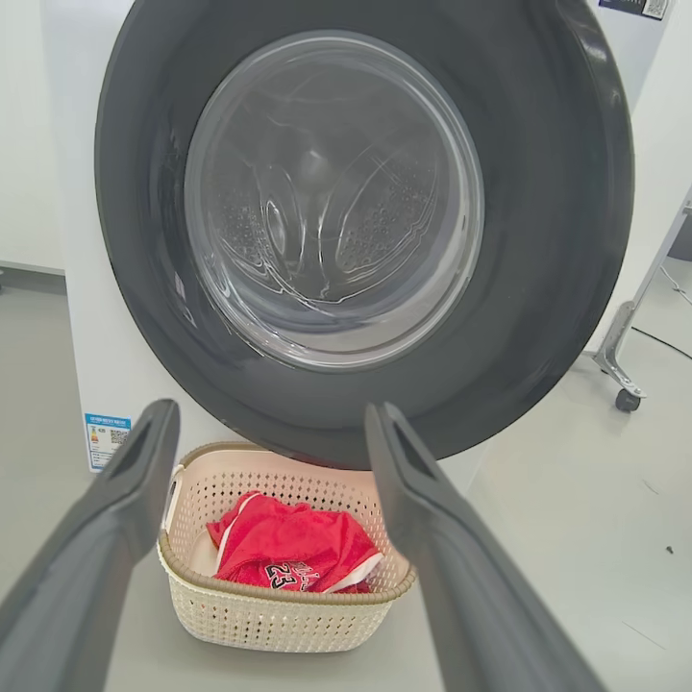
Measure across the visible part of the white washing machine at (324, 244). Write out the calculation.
Real size ≈ 47.8 cm
Endpoints: (65, 244), (625, 244)
Apparent size = 625 - 65 = 560 px
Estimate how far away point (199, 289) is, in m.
0.476
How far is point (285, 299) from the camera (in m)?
0.514
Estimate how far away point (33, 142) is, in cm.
101.2
